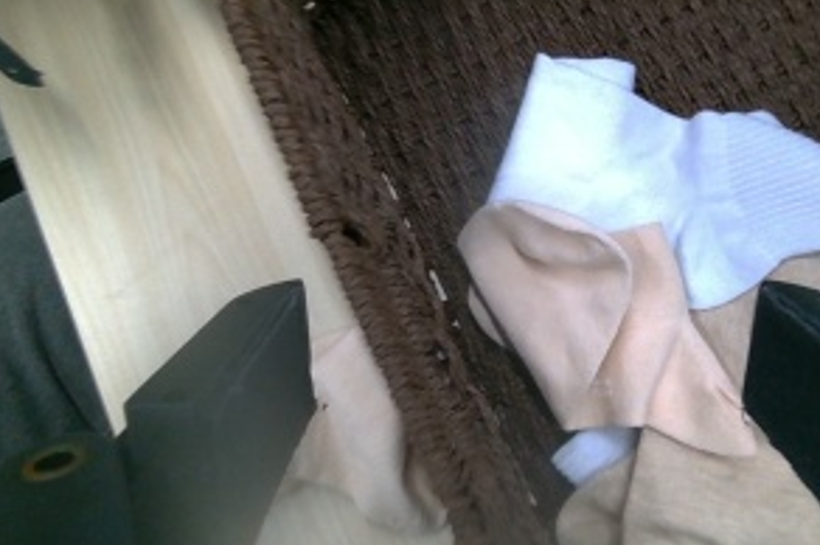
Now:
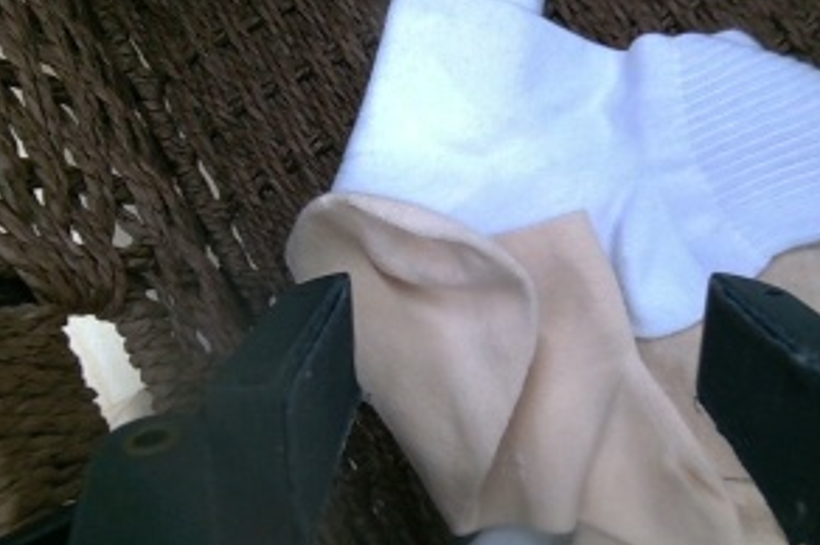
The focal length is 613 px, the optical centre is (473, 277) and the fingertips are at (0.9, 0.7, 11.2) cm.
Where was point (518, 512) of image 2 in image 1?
[605, 418]
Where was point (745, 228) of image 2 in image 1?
[764, 242]
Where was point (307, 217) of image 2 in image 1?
[481, 215]
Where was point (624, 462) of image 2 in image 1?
[678, 386]
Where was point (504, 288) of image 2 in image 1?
[612, 266]
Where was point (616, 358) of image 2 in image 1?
[676, 318]
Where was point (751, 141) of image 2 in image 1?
[771, 185]
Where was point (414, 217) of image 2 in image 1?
[559, 217]
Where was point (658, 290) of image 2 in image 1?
[704, 278]
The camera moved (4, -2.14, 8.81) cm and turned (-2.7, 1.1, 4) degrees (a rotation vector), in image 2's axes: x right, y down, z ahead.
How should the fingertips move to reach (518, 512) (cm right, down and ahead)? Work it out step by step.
Same point in image 1: (605, 418)
Lens distortion: small
Without the rotation = (605, 418) rotated by (2.7, -1.1, -4) degrees = (600, 378)
Parallax in y = 378 − 512 = -134 px
Pixels from centre = 378 − 277 = 101 px
Depth = (focal length × move down − pixels from centre × move ahead) / parallax = (613 × (-2.14) − 101 × 8.81) / (-134) = (-1311.82 − 889.81) / (-134) = -2201.63 / (-134) = 16.4 cm
Right of the camera = (x − centre x) × depth / focal length = (518 − 473) × 16.4 / 613 = 1.2 cm
Down from the camera = (y − centre y) × depth / focal length = (512 − 277) × 16.4 / 613 = 6.3 cm
Offset = (right, down, depth) − fingertips = (1.2, 6.3, 16.4) − (0.9, 0.7, 11.2) = (0.3, 5.6, 5.2) cm
Between the fingers? no
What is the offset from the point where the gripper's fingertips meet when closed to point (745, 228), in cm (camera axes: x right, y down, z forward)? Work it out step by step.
Same point in image 1: (764, 242)
Lens distortion: small
Without the rotation = (764, 242) rotated by (2.7, -1.1, -4) degrees = (747, 194)
Parallax in y = 194 − 228 = -34 px
Pixels from centre = 194 − 277 = -83 px
Depth = (focal length × move down − pixels from centre × move ahead) / parallax = (613 × (-2.14) − (-83) × 8.81) / (-34) = (-1311.82 − (-731.23)) / (-34) = -580.59 / (-34) = 17.1 cm
Right of the camera = (x − centre x) × depth / focal length = (745 − 473) × 17.1 / 613 = 7.6 cm
Down from the camera = (y − centre y) × depth / focal length = (228 − 277) × 17.1 / 613 = -1.4 cm
Offset = (right, down, depth) − fingertips = (7.6, -1.4, 17.1) − (0.9, 0.7, 11.2) = (6.7, -2.1, 5.9) cm
Between the fingers? no
